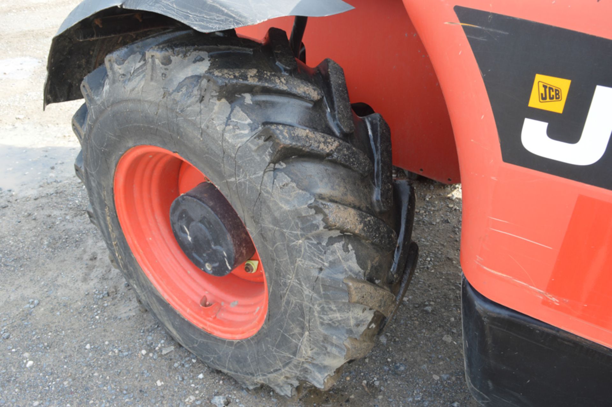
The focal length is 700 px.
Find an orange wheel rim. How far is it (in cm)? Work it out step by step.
Pixel: (165, 255)
Edges: (123, 156), (242, 337)
Span in pixels = √((242 - 123)² + (337 - 156)²) = 217 px
Physical span ≈ 66.2 cm
Depth = focal length · physical span / span in pixels = 700 · 66.2 / 217 = 213.5 cm
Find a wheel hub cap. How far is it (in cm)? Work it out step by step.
Pixel: (210, 230)
Edges: (185, 193), (235, 267)
Span in pixels = √((235 - 185)² + (267 - 193)²) = 89 px
Physical span ≈ 24.3 cm
Depth = focal length · physical span / span in pixels = 700 · 24.3 / 89 = 191.1 cm
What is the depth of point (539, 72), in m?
1.295
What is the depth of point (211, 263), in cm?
196.1
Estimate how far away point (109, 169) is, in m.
1.985
